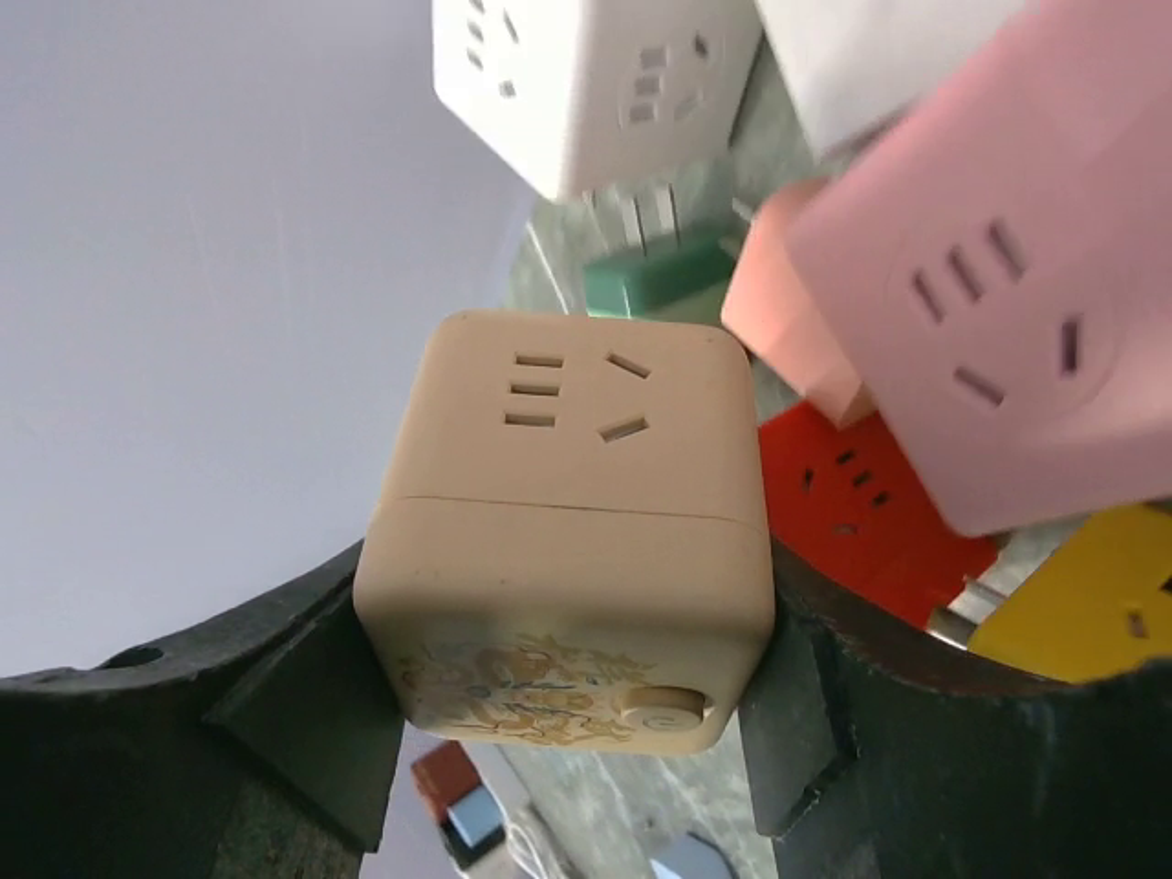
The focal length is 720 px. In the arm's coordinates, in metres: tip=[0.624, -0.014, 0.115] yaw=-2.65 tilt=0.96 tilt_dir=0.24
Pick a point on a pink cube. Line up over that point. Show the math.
Pink cube: at (989, 348)
Where the gripper would land: (764, 428)
Offset right in the picture ≈ 0.053 m
Offset up in the picture ≈ 0.056 m
Picture right, in the arm's axes = (cos(yaw), sin(yaw)) = (cos(-2.65), sin(-2.65)) = (-0.882, -0.472)
Picture up, in the arm's axes = (-sin(yaw), cos(yaw)) = (0.472, -0.882)
Move = offset right × picture right + offset up × picture up = 0.053 × (-0.882, -0.472) + 0.056 × (0.472, -0.882) = (-0.020, -0.074) m
Target = tip + move = (0.624, -0.014) + (-0.020, -0.074) = (0.604, -0.088) m
Distance to move = √((-0.020)² + (-0.074)²) = 0.077 m
Lined up before moving (within 0.02 m)? 0.077 ≥ 0.02, so no
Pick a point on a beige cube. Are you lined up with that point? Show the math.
Beige cube: at (559, 531)
Where the gripper would land: (764, 428)
Offset right in the picture ≈ 0.029 m, ignoring height (the point only appears left of the landing spot because of the viewpoint)
Offset up in the picture ≈ 0.035 m, ignoring height (the point only appears below the landing spot because of the viewpoint)
Picture right, in the arm's axes = (cos(yaw), sin(yaw)) = (cos(-2.65), sin(-2.65)) = (-0.882, -0.472)
Picture up, in the arm's axes = (-sin(yaw), cos(yaw)) = (0.472, -0.882)
Move = offset right × picture right + offset up × picture up = 0.029 × (-0.882, -0.472) + 0.035 × (0.472, -0.882) = (-0.009, -0.045) m
Target = tip + move = (0.624, -0.014) + (-0.009, -0.045) = (0.615, -0.059) m
Distance to move = √((-0.009)² + (-0.045)²) = 0.046 m
Lined up (within 0.02 m)? 0.046 ≥ 0.02, so no
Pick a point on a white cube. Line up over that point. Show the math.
White cube: at (586, 83)
Where the gripper would land: (764, 428)
Offset right in the picture ≈ -0.045 m
Offset up in the picture ≈ 0.072 m
Picture right, in the arm's axes = (cos(yaw), sin(yaw)) = (cos(-2.65), sin(-2.65)) = (-0.882, -0.472)
Picture up, in the arm's axes = (-sin(yaw), cos(yaw)) = (0.472, -0.882)
Move = offset right × picture right + offset up × picture up = -0.045 × (-0.882, -0.472) + 0.072 × (0.472, -0.882) = (0.074, -0.042) m
Target = tip + move = (0.624, -0.014) + (0.074, -0.042) = (0.698, -0.056) m
Distance to move = √(0.074² + (-0.042)²) = 0.085 m
Lined up before moving (within 0.02 m)? 0.085 ≥ 0.02, so no
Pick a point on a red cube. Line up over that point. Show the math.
Red cube: at (852, 495)
Where the gripper would land: (764, 428)
Offset right in the picture ≈ 0.023 m
Offset up in the picture ≈ -0.009 m
Picture right, in the arm's axes = (cos(yaw), sin(yaw)) = (cos(-2.65), sin(-2.65)) = (-0.882, -0.472)
Picture up, in the arm's axes = (-sin(yaw), cos(yaw)) = (0.472, -0.882)
Move = offset right × picture right + offset up × picture up = 0.023 × (-0.882, -0.472) + (-0.009) × (0.472, -0.882) = (-0.025, -0.003) m
Target = tip + move = (0.624, -0.014) + (-0.025, -0.003) = (0.599, -0.017) m
Distance to move = √((-0.025)² + (-0.003)²) = 0.025 m
Lined up before moving (within 0.02 m)? 0.025 ≥ 0.02, so no
